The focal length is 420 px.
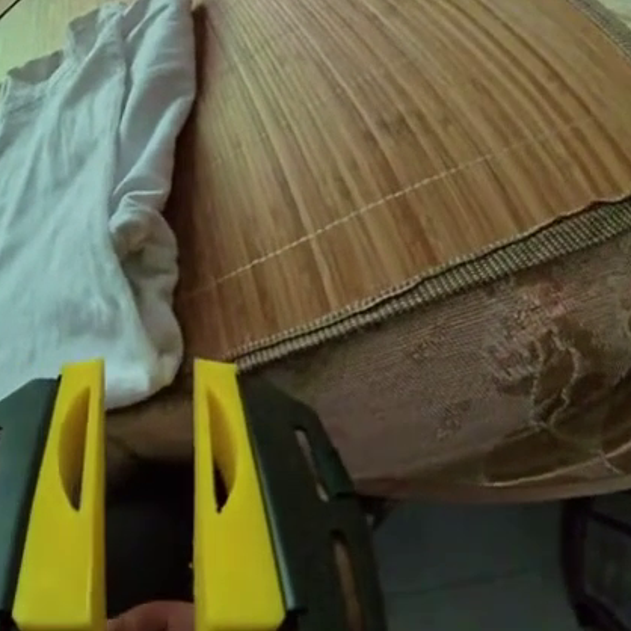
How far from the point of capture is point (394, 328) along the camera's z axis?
17.6 cm

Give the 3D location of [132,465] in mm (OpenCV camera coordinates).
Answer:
(-101, 84, 210)

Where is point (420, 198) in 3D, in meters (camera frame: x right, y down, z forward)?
(0.047, -0.050, 0.184)

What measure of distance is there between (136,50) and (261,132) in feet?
0.50

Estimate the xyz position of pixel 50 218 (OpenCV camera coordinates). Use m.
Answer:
(-0.192, -0.082, 0.272)

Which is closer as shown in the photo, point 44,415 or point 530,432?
point 44,415

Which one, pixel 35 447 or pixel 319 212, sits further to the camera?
pixel 319 212

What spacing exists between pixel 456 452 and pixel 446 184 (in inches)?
5.18

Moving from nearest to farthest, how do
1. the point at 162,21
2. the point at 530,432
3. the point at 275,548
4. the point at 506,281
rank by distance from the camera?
the point at 275,548 → the point at 506,281 → the point at 530,432 → the point at 162,21

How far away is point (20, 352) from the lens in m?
0.24

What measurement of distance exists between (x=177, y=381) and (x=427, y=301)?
0.12 m

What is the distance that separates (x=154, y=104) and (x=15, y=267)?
0.542ft

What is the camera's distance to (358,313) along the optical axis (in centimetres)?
17.6

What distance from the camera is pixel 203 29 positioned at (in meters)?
0.29

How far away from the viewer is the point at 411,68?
20.8 centimetres

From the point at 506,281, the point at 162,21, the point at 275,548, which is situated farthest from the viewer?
the point at 162,21

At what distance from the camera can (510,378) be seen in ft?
0.60

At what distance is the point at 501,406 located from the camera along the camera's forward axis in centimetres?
19.6

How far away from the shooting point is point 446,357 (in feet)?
0.59

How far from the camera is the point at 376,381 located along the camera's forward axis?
0.608 ft

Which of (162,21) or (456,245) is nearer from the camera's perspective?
(456,245)

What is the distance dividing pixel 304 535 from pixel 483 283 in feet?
0.42
